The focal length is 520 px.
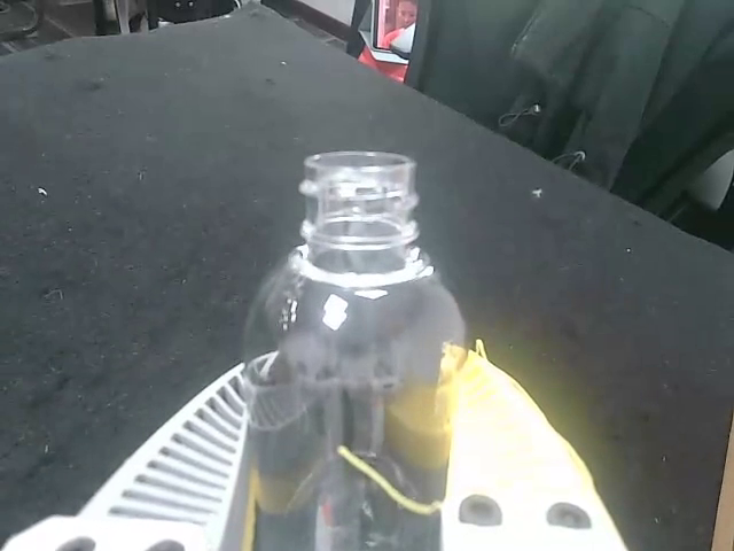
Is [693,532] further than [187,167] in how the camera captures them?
No

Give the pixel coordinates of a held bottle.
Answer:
[359,288]

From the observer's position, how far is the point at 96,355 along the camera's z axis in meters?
0.23

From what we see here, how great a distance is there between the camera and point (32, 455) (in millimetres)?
192

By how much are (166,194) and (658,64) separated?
50.4 cm

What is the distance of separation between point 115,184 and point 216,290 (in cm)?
10.1

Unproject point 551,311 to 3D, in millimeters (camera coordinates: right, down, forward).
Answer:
(117, 25, 310)

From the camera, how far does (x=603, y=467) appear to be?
241 millimetres

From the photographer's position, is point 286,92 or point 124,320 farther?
point 286,92

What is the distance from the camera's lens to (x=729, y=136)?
611 mm

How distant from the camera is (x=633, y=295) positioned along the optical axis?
0.34 metres

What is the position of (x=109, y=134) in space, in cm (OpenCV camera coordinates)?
(-15.8, -8.6, 33.8)

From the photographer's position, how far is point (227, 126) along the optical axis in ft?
1.22

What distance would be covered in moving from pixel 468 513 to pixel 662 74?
0.61 m

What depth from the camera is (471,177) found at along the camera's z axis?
0.40 m

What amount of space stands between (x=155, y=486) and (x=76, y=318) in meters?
0.18

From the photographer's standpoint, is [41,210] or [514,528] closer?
[514,528]

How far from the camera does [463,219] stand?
0.35 metres
